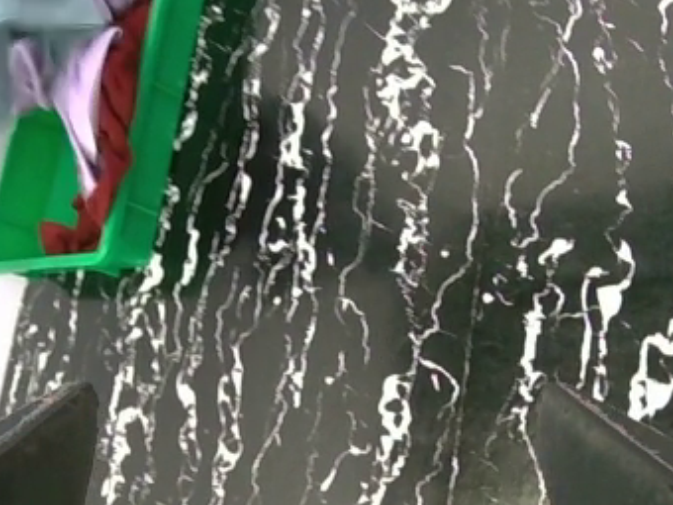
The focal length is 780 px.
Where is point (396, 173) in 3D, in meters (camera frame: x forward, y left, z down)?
(0.587, -0.045, -0.059)

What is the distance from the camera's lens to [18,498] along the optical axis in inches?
4.32

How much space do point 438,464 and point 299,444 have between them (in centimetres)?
11.9

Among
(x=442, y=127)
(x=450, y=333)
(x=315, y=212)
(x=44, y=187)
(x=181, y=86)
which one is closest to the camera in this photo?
(x=450, y=333)

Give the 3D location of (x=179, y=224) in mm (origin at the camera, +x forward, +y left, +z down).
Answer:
(736, 149, -26)

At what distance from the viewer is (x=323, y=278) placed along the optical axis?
60.1cm

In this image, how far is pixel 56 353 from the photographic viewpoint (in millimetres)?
808

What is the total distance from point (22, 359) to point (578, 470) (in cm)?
82.0

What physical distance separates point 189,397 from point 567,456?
1.829 feet

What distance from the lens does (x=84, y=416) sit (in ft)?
0.459

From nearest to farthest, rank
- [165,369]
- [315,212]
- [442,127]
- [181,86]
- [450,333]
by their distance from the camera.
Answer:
[450,333] → [442,127] → [315,212] → [165,369] → [181,86]

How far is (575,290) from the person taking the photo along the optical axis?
47.0 centimetres

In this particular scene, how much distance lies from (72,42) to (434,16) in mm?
355

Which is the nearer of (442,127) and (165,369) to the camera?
(442,127)

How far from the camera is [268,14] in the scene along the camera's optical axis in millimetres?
746

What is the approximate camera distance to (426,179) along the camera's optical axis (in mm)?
567

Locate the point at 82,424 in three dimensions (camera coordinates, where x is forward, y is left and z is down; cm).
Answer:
(13.8, 4.6, 3.1)

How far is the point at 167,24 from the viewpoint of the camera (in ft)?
2.528

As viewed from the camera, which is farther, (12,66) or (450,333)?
(12,66)

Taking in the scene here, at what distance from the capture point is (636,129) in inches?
18.78

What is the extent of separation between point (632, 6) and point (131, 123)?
1.429ft

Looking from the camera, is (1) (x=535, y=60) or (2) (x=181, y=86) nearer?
(1) (x=535, y=60)

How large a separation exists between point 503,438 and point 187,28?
1.758 ft
